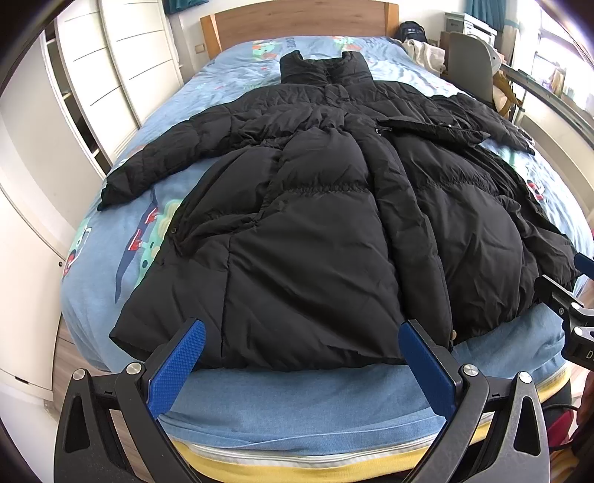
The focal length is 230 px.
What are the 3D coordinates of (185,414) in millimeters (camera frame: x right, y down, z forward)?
(-118, 164, 165)

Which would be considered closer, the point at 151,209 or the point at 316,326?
the point at 316,326

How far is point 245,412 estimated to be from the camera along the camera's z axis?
170 mm

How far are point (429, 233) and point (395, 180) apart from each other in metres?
0.072

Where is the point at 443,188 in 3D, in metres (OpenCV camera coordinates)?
(0.166, -0.074, 0.221)

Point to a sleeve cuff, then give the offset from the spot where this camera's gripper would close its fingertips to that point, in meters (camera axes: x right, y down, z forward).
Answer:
(119, 186), offset (-0.371, -0.169, 0.211)

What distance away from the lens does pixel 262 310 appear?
0.171 meters

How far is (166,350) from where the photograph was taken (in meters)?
0.076

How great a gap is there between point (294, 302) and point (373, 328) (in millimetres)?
64

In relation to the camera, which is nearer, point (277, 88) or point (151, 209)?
point (151, 209)

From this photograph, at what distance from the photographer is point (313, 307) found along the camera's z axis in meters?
0.170

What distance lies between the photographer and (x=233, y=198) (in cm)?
24.7

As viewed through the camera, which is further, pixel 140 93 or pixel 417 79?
pixel 140 93

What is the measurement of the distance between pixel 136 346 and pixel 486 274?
338 millimetres

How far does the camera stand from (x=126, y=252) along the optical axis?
29.5 centimetres

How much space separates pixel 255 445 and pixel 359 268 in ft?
0.593

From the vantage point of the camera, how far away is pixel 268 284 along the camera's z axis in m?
0.185

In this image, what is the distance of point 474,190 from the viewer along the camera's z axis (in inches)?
8.28
